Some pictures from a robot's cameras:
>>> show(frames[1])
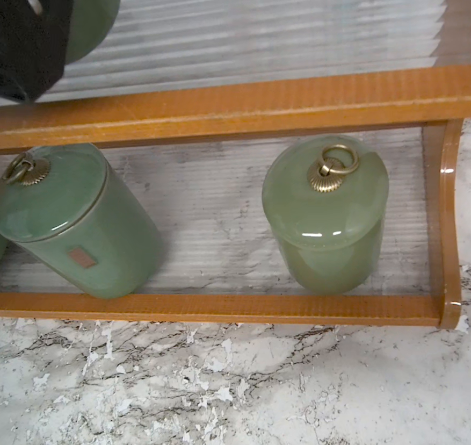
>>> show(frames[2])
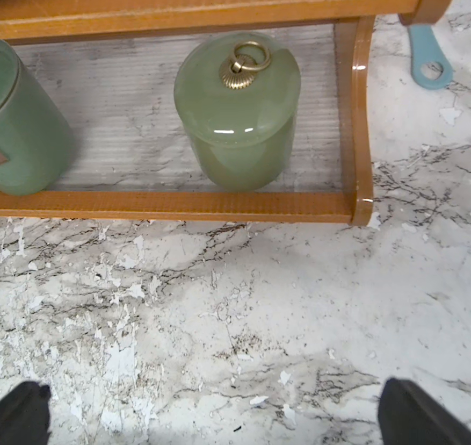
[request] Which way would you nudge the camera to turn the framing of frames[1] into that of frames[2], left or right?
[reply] Right
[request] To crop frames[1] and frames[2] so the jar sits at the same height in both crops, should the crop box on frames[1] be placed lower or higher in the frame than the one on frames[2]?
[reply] Lower
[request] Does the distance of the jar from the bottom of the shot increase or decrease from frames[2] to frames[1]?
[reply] Decrease
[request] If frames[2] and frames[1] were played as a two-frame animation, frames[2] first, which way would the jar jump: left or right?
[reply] Right
